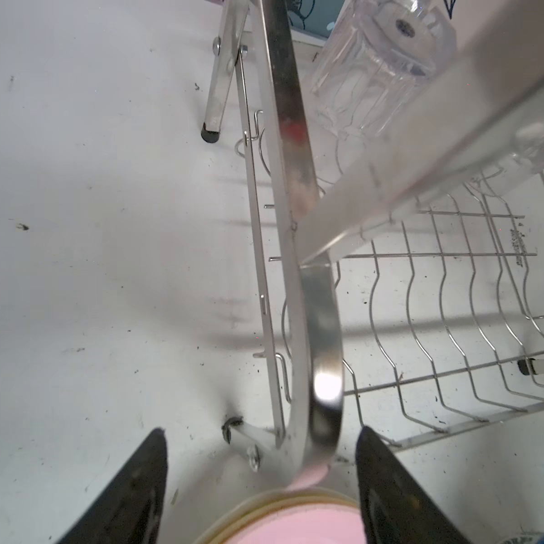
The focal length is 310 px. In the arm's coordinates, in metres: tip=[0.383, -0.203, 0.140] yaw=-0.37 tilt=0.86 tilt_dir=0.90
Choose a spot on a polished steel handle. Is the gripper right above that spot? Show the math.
Polished steel handle: at (317, 330)
Where the gripper would land: (197, 409)
Error right in the picture ≈ 0.012 m
Error up in the picture ≈ 0.029 m
Picture right, in the arm's axes = (cos(yaw), sin(yaw)) = (cos(-0.37), sin(-0.37)) = (0.932, -0.362)
Picture up, in the arm's axes = (-sin(yaw), cos(yaw)) = (0.362, 0.932)
Move = error right × picture right + error up × picture up = 0.012 × (0.932, -0.362) + 0.029 × (0.362, 0.932) = (0.022, 0.023) m
Goal = tip + move = (0.383, -0.203) + (0.022, 0.023) = (0.405, -0.180) m
Distance to move = √(0.022² + 0.023²) = 0.032 m
Lined up (within 0.02 m)? 0.032 ≥ 0.02, so no
